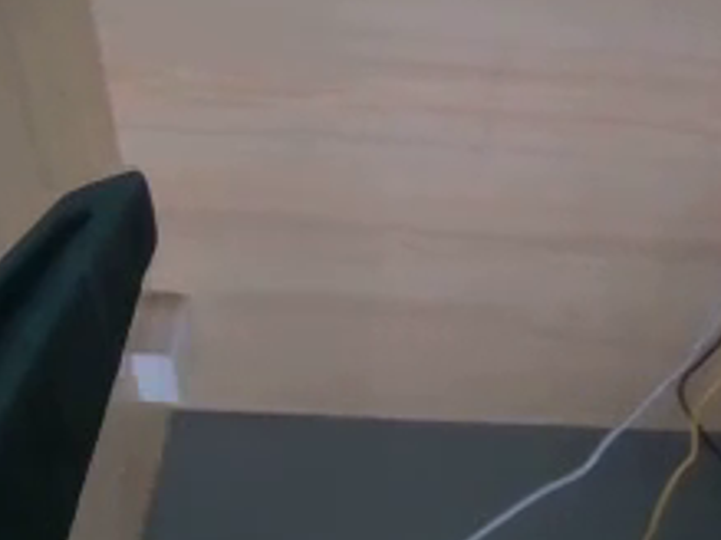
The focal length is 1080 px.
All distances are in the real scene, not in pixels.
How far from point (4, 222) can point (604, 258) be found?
1.860 feet

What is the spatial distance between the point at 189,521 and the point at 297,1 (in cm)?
59.7

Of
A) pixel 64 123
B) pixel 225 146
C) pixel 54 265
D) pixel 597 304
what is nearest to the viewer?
pixel 54 265

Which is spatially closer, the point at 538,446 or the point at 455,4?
the point at 455,4

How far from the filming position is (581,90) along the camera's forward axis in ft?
3.028

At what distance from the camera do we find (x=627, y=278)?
3.562 feet

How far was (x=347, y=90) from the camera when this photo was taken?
947 mm

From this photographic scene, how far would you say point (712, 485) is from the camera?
1.215m

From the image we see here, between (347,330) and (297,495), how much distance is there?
0.197 m

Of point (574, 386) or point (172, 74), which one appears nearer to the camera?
point (172, 74)

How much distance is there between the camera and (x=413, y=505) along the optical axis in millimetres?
1218

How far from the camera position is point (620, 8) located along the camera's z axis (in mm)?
858

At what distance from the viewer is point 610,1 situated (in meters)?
0.857

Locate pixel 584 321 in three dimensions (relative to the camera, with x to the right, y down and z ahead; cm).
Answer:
(23.8, 5.3, 113.9)

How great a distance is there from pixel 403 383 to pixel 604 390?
226 millimetres

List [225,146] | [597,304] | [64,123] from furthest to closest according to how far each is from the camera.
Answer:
1. [597,304]
2. [225,146]
3. [64,123]

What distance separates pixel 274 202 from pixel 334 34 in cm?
20.2

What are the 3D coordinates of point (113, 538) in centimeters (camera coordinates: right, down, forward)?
(-23.1, 25.6, 109.4)

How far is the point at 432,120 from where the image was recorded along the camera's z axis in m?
0.960

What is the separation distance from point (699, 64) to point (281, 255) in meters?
0.446

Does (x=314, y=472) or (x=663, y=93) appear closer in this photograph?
(x=663, y=93)

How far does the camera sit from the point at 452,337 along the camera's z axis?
117.4 cm

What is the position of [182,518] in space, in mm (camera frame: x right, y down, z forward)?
(-185, 265, 1216)
